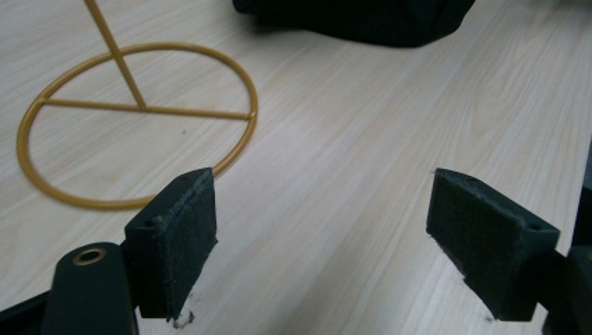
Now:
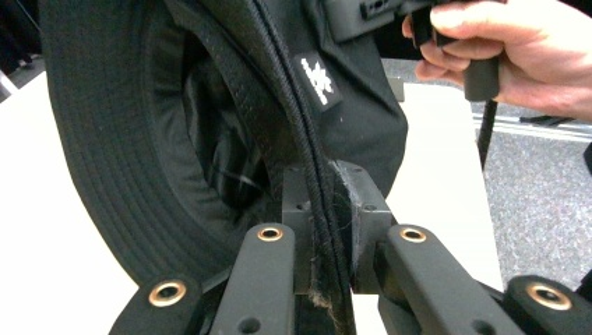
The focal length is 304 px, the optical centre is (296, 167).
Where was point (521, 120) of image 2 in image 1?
out of view
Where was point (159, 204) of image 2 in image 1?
out of view
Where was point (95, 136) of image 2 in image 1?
out of view
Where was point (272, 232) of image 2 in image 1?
on the gripper
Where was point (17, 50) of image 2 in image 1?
out of view
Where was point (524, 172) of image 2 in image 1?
out of view
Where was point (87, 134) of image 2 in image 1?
out of view
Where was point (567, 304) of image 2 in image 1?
on the gripper
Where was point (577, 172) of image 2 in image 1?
out of view
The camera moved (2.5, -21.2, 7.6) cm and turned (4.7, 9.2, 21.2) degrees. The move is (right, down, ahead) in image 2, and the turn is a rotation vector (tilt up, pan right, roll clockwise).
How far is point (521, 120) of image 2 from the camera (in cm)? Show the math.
Same point in image 1: out of view, so can't triangulate
Depth by eye ~ 129.4 cm
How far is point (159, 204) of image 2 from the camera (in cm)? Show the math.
Same point in image 1: out of view, so can't triangulate
Depth by eye ~ 19.4 cm
